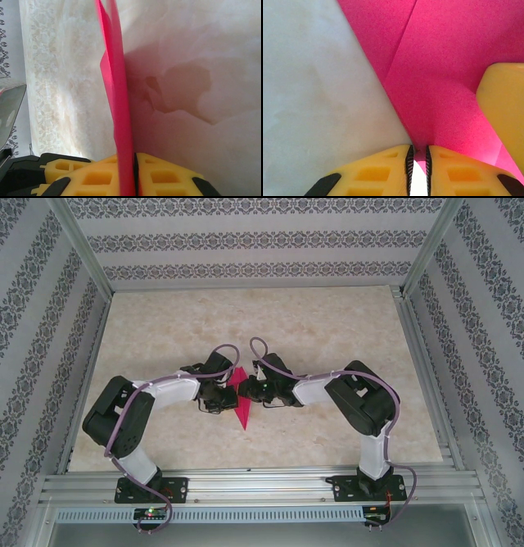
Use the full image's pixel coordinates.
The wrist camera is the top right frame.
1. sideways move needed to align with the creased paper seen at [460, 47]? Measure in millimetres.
right by 16 mm
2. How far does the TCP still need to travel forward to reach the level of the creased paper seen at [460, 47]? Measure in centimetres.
0.7 cm
